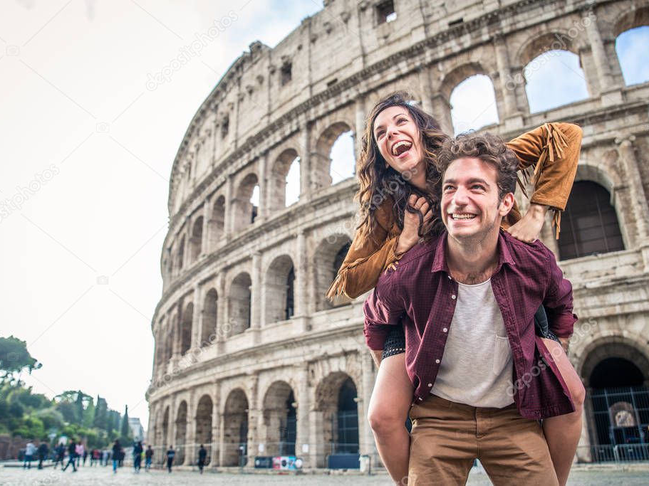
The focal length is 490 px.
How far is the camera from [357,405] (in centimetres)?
1464

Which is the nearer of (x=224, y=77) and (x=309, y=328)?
(x=309, y=328)

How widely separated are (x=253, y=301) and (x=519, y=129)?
10.5 meters

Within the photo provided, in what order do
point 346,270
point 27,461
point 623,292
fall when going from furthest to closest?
point 27,461 → point 623,292 → point 346,270

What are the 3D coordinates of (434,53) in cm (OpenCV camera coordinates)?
(353, -609, 1574)

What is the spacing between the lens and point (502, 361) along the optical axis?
1.71m

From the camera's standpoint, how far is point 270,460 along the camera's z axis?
15261 mm

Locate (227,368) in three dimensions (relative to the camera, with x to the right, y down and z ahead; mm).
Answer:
(-3526, 4590, 17976)

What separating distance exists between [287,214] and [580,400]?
618 inches

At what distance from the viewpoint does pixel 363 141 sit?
7.53 ft

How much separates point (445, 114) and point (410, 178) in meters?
14.5

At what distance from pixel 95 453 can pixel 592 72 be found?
1316 inches

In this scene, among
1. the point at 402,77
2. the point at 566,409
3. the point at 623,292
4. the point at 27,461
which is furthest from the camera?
the point at 27,461

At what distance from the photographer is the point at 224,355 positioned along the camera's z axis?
58.9 feet

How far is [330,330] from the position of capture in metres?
14.5

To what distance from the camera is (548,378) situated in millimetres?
1659

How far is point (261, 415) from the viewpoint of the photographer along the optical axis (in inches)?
638

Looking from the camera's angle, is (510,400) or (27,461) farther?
(27,461)

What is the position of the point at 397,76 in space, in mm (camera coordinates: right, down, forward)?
(2428, -5571, 16395)

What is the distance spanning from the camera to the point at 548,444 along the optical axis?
1.77 m

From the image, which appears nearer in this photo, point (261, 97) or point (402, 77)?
point (402, 77)

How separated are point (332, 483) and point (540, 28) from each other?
13556 millimetres

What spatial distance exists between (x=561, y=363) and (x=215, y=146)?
928 inches
